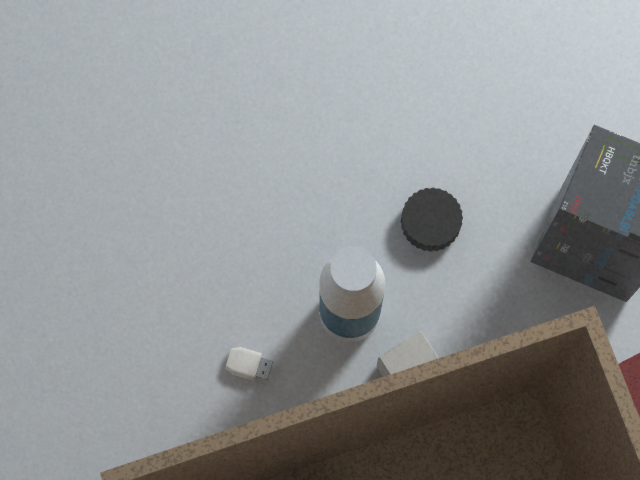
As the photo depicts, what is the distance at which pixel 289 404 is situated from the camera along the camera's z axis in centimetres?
106.8

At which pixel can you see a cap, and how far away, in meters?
(431, 219), 1.089 meters

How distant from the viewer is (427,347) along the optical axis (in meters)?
1.04

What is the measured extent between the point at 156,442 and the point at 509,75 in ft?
1.26

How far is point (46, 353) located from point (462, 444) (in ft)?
1.01

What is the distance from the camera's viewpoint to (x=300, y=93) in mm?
1132

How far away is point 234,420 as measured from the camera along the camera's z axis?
41.94 inches

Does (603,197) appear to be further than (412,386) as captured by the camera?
Yes

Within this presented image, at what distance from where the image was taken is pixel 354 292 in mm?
961

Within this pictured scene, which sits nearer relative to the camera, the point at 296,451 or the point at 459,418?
the point at 296,451

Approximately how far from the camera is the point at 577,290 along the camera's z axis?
1091mm

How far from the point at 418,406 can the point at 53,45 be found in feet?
1.38

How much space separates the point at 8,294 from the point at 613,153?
44.9 cm

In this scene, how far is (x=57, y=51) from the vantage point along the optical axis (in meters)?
1.14

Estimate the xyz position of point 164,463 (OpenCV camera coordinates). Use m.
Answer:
(-0.088, 0.126, 0.837)

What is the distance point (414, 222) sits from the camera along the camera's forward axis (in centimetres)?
108.8

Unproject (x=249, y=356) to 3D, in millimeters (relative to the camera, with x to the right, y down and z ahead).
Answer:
(-51, 84, 1069)

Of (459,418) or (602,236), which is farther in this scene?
(459,418)
